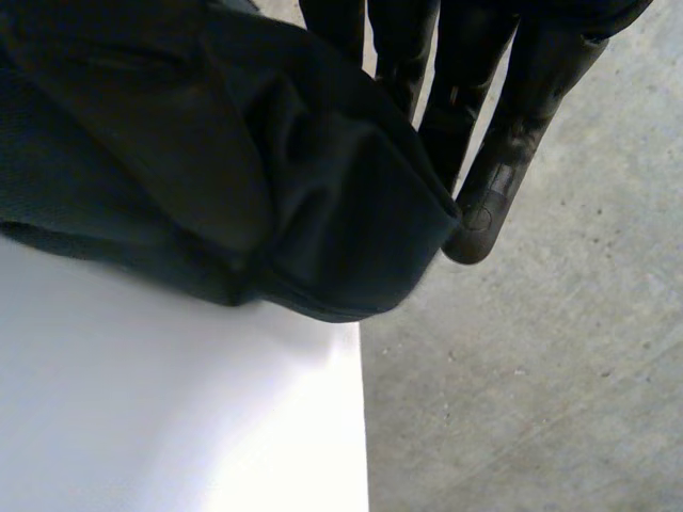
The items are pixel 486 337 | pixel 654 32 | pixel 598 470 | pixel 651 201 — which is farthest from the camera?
pixel 598 470

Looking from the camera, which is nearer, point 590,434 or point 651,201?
point 651,201

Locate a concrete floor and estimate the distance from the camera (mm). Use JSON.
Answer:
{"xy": [533, 372], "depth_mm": 645}

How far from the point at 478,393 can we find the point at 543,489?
277 mm

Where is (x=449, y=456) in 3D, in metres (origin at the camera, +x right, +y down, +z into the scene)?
(0.195, 0.354, 0.727)

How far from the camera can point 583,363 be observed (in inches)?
24.95

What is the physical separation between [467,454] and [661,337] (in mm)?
355

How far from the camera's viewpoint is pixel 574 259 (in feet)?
1.84

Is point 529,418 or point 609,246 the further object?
point 529,418

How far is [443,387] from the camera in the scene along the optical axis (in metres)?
0.66

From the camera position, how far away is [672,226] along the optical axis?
0.54 meters

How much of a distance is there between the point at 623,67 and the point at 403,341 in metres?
0.43

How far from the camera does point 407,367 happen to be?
64.5cm

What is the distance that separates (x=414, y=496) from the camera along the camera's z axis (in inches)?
30.49

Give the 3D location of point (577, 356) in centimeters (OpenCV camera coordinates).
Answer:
(36.2, 15.7, 62.9)

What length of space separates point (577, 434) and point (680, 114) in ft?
1.69

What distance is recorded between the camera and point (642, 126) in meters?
0.48

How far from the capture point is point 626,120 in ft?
1.58
